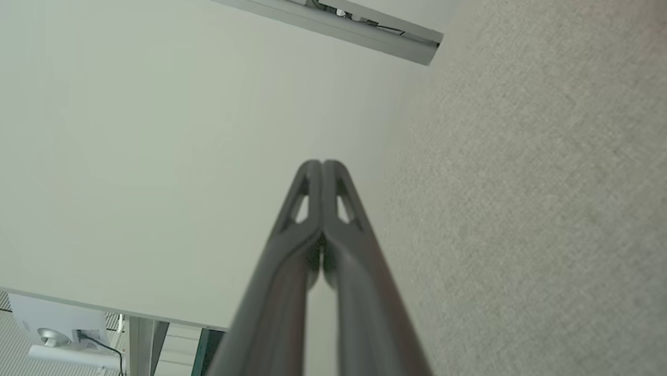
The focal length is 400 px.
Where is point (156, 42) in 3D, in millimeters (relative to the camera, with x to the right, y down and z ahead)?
(-314, -256, 663)

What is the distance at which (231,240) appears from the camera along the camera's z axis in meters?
0.996

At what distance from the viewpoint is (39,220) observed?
2.999ft

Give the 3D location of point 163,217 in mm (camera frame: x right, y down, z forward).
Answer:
(-406, 69, 933)

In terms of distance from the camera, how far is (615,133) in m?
0.166

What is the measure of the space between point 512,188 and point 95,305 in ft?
4.113

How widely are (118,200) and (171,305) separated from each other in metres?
0.413

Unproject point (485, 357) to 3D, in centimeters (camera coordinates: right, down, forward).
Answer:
(8.1, 9.0, 21.8)

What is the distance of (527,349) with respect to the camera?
0.633 feet

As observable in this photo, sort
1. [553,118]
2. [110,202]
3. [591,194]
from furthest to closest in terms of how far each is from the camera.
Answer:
[110,202], [553,118], [591,194]

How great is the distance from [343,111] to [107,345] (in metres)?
1.159

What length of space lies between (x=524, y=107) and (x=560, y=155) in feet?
0.146

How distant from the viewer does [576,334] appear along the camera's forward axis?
0.170 m

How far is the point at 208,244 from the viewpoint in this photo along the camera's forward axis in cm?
100.3

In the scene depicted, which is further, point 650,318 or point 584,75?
point 584,75

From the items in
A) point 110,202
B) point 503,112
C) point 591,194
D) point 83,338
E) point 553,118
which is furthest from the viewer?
point 83,338

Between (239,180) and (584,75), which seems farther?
(239,180)

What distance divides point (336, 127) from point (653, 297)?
2.212 ft

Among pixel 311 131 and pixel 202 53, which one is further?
pixel 311 131

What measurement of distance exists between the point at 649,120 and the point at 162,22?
693 mm

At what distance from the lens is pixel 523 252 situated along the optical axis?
20.6cm

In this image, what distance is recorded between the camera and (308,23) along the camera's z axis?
0.651 meters

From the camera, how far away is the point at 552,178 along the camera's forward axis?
195 millimetres
